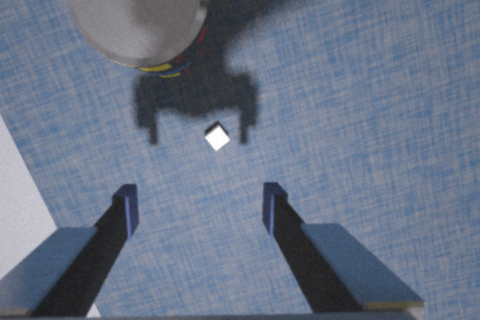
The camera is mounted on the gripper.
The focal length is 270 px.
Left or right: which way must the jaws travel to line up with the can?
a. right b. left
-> b. left
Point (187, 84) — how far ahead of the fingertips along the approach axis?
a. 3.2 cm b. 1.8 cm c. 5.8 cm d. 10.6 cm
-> d. 10.6 cm
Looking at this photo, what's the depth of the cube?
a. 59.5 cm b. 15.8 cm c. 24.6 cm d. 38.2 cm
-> c. 24.6 cm
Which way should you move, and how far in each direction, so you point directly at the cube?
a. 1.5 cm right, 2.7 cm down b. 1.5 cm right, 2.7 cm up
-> b. 1.5 cm right, 2.7 cm up
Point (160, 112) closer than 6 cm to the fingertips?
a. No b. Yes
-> a. No
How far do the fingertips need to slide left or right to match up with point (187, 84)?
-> 1.2 cm left
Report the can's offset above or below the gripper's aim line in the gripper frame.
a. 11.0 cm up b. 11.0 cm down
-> a. 11.0 cm up
